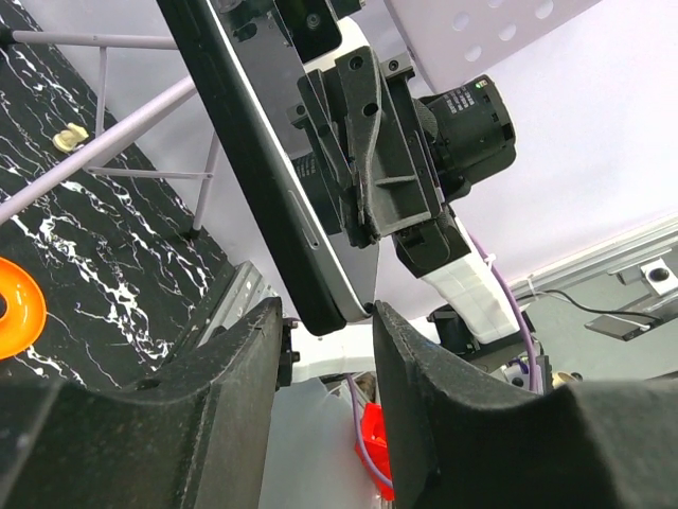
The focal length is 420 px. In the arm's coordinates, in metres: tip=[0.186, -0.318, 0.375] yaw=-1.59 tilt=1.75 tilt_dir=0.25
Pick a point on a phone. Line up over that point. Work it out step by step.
Phone: at (333, 294)
Spot straight below the gripper: (326, 308)
Offset right in the picture ≈ -0.012 m
Offset up in the picture ≈ -0.014 m (measured parallel to the ground, though from here the point appears above the landing spot)
Picture right, in the arm's axes = (cos(yaw), sin(yaw)) = (cos(-1.59), sin(-1.59)) = (-0.019, -1.000)
Picture up, in the arm's axes = (-sin(yaw), cos(yaw)) = (1.000, -0.019)
Move = offset right × picture right + offset up × picture up = -0.012 × (-0.019, -1.000) + (-0.014) × (1.000, -0.019) = (-0.014, 0.012) m
Target = tip + move = (0.186, -0.318) + (-0.014, 0.012) = (0.172, -0.306) m
Length of the move = √((-0.014)² + 0.012²) = 0.018 m
Lined up already (within 0.02 m)? 0.018 < 0.02, so yes
